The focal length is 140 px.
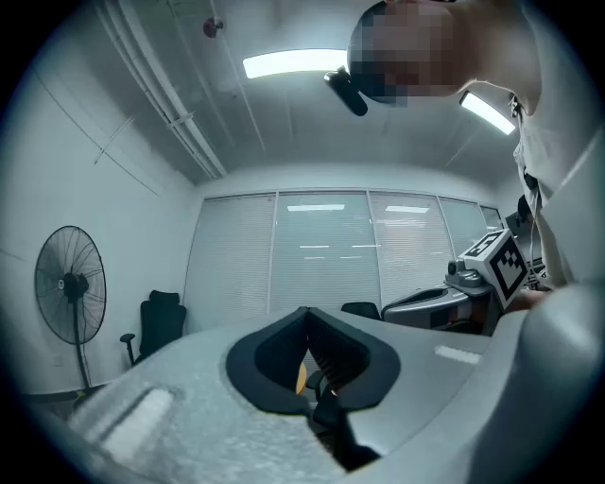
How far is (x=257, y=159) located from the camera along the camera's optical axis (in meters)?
1.88

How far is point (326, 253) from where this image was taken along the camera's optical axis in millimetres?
1395

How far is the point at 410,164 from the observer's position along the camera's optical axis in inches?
64.97

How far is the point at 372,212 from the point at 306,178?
2.926 ft

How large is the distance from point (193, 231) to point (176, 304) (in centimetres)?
94.9

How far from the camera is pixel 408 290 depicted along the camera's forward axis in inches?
47.18

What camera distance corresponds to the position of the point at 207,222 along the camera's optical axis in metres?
1.65

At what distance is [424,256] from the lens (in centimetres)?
128.3

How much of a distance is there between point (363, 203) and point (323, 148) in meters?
1.02

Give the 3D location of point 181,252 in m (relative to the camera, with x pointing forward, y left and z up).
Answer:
(1.526, 1.588, -0.170)

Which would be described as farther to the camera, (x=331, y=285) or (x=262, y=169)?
(x=262, y=169)

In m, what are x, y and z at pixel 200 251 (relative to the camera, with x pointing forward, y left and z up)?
(1.532, 1.265, -0.149)

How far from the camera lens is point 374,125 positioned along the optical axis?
64.94 inches

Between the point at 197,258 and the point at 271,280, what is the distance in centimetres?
102.2

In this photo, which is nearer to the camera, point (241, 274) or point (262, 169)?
point (241, 274)

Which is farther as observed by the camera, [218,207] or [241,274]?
[218,207]

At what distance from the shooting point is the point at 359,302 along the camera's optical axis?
119.9 cm

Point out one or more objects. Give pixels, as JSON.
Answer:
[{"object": "standing fan", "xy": [68, 283]}]
